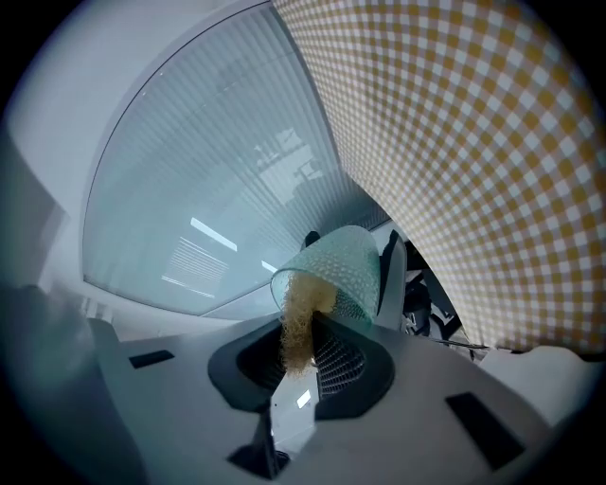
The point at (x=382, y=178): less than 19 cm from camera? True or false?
false
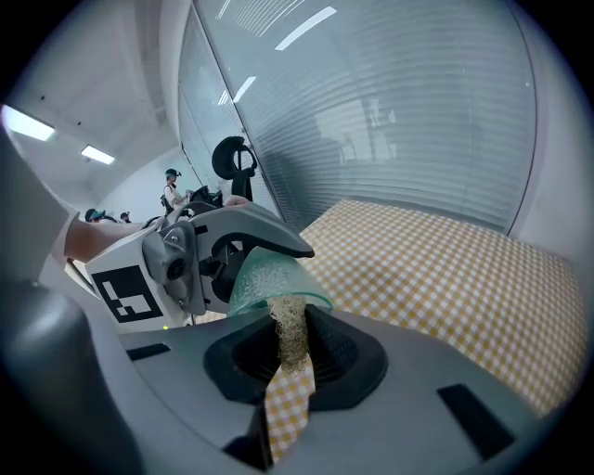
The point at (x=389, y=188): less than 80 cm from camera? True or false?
true
